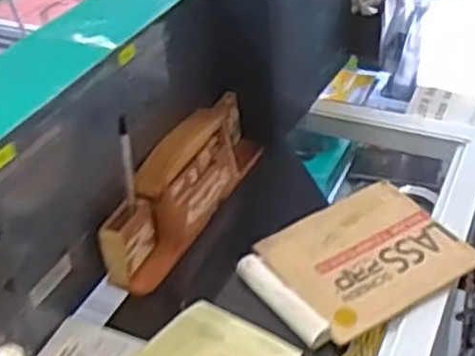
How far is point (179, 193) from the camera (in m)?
0.69
